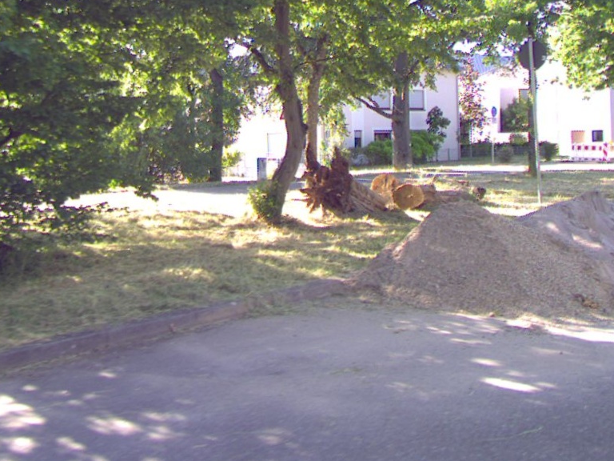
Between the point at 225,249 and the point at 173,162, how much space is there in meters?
18.7

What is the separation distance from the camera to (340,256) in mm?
9846

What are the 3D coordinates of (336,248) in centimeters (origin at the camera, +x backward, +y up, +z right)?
(-1035, -21, 33)

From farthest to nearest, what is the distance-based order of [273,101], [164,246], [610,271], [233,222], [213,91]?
[273,101], [213,91], [233,222], [164,246], [610,271]

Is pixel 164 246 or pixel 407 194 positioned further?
pixel 407 194

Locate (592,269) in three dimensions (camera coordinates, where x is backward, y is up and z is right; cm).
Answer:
(-833, -32, 264)

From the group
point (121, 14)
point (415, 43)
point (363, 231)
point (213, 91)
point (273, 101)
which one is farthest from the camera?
point (273, 101)

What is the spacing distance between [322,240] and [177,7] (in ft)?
12.5

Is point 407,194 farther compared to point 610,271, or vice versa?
point 407,194

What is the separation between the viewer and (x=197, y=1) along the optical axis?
29.1 feet

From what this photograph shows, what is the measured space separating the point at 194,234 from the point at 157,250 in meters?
2.30

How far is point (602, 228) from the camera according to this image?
32.5 ft

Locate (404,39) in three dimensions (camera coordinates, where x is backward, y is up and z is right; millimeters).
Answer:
(-14356, 3244, 1702)

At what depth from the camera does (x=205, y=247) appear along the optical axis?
10190 millimetres

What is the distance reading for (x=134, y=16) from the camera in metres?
9.00

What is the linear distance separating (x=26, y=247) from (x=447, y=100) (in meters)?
56.3

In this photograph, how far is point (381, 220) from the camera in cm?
1350

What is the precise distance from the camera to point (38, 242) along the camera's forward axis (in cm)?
958

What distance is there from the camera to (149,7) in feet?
29.4

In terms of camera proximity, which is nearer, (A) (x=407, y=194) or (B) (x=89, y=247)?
(B) (x=89, y=247)

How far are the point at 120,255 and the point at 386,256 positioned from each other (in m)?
3.25

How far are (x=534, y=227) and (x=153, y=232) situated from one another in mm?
5758

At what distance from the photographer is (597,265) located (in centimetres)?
840
